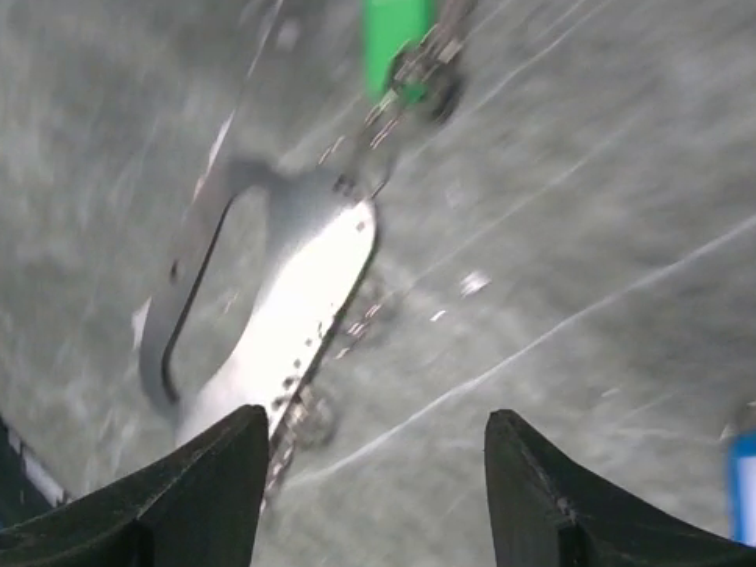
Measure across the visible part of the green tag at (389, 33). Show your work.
True size ≈ 2.1 cm
Edges: (364, 33), (427, 33)
Size in pixels = 427 - 364 = 63 px
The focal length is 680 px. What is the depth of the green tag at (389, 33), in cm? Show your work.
Distance = focal length × true size / size in pixels = 680 × 2.1 / 63 = 22.7 cm
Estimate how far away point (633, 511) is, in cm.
8.5
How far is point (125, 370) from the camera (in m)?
0.312
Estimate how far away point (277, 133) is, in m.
0.251
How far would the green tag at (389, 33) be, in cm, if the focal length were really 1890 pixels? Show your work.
Distance = focal length × true size / size in pixels = 1890 × 2.1 / 63 = 63.0 cm
